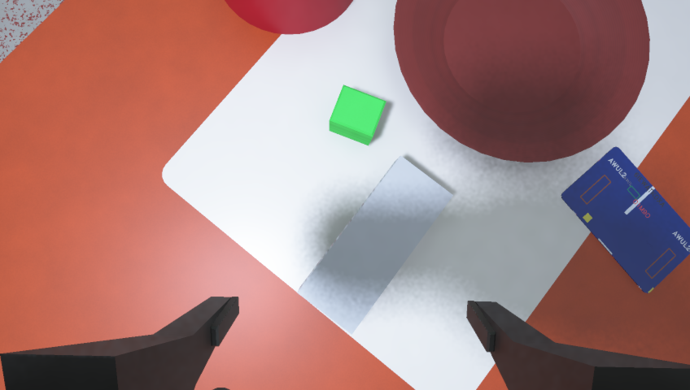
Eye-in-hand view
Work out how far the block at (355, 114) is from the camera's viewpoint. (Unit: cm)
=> 23.2 centimeters.
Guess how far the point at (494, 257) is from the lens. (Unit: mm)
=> 255 millimeters.
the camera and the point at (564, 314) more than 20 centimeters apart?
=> Yes.
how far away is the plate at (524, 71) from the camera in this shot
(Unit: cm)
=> 26.4 centimeters.
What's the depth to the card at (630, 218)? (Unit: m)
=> 0.261 meters.
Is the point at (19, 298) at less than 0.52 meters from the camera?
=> Yes.
